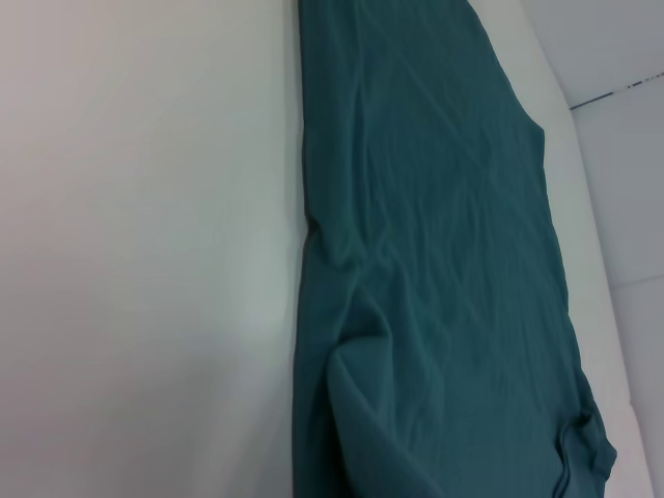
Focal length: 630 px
Q1. How far off is point (33, 378) from whoever took this picture? [inches] Roughly is fine.
A1. Roughly 6 in

Q2. When you look at this picture and think about how far things are from the camera, which would you say is nearer, point (542, 416) or point (50, 337)?
A2. Point (50, 337)

Q3. Is point (204, 129) or is point (215, 457) the farther one from the camera?
A3. Point (204, 129)

Q4. i need the depth for point (570, 149)
[inches] Roughly is fine.
A4. Roughly 41 in

Q5. does the camera sit more than 17 in from point (568, 249)
Yes or no?
A5. Yes

Q6. I'm wondering how far point (542, 416) is from point (215, 457). [inches] Roughly is fine.
A6. Roughly 14 in

Q7. I want to know how far point (568, 249) is from point (570, 149). [inches] Roughly is fine.
A7. Roughly 12 in

